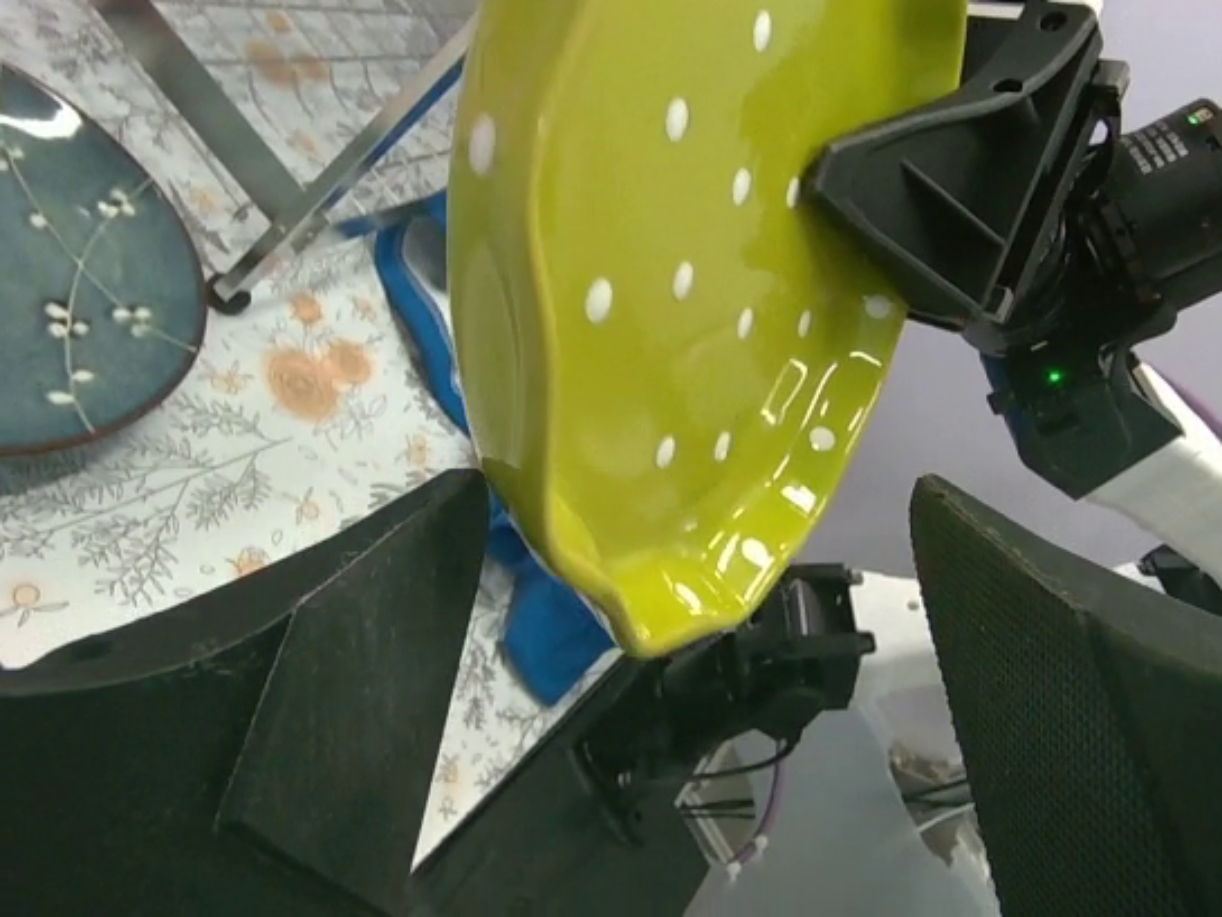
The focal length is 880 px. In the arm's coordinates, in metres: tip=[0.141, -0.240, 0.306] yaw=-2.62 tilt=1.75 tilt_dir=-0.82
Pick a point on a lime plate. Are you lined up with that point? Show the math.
Lime plate: at (705, 7)
Spot straight below the gripper: (596, 551)
Gap right in the image ≈ -0.052 m (measured in the arm's xy plane; from this camera angle, the point appears right of the landing spot)
Gap up in the image ≈ 0.044 m
Image right, in the arm's axes = (cos(yaw), sin(yaw)) = (cos(-2.62), sin(-2.62)) = (-0.867, -0.498)
Image up, in the arm's axes = (-sin(yaw), cos(yaw)) = (0.498, -0.867)
Move = gap right * image right + gap up * image up = -0.052 * (-0.867, -0.498) + 0.044 * (0.498, -0.867) = (0.067, -0.012) m
Goal = tip + move = (0.141, -0.240) + (0.067, -0.012) = (0.208, -0.252) m
Distance to move = sqrt(0.067^2 + (-0.012)^2) = 0.068 m
Lined up (within 0.02 m)? 0.068 >= 0.02, so no
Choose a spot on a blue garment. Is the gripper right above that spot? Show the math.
Blue garment: at (554, 637)
Spot straight below the gripper: (596, 551)
Gap right in the image ≈ 0.183 m (measured in the arm's xy plane; from this camera angle, the point appears left of the landing spot)
Gap up in the image ≈ 0.224 m (measured in the arm's xy plane; from this camera angle, the point appears below the landing spot)
Image right, in the arm's axes = (cos(yaw), sin(yaw)) = (cos(-2.62), sin(-2.62)) = (-0.867, -0.498)
Image up, in the arm's axes = (-sin(yaw), cos(yaw)) = (0.498, -0.867)
Move = gap right * image right + gap up * image up = 0.183 * (-0.867, -0.498) + 0.224 * (0.498, -0.867) = (-0.047, -0.285) m
Goal = tip + move = (0.141, -0.240) + (-0.047, -0.285) = (0.094, -0.525) m
Distance to move = sqrt((-0.047)^2 + (-0.285)^2) = 0.289 m
Lined up (within 0.02 m)? 0.289 >= 0.02, so no
